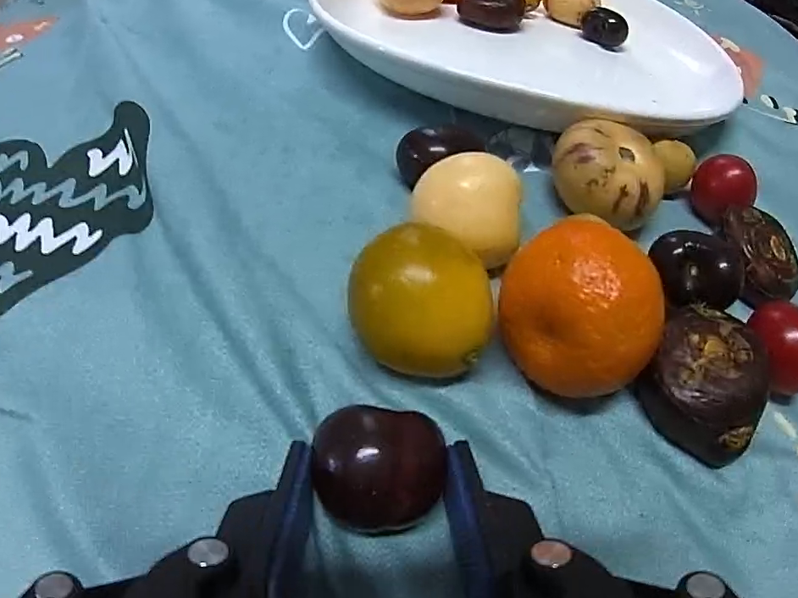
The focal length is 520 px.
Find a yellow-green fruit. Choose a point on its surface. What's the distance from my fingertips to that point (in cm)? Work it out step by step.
Where the fingertips would meet: at (375, 458), depth ≈ 13.1 cm
Yellow-green fruit: at (420, 300), depth ≈ 12.4 cm
Forward = object depth - fingertip depth = 12.4 - 13.1 = -0.7 cm
Right of the fingertips ≈ 1.1 cm
Down from the fingertips ≈ -4.0 cm
Straight-line distance = √(forward² + right² + down²) = √((-0.7)² + 1.1² + (-4.0)²) = 4.2 cm
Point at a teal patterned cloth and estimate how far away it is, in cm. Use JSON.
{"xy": [80, 378], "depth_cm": 13.9}
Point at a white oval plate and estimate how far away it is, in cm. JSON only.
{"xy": [673, 72], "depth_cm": 26.0}
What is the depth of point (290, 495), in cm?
9.8
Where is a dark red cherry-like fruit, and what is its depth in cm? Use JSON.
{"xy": [377, 479], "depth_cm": 10.8}
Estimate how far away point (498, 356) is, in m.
0.146
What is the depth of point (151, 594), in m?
0.065
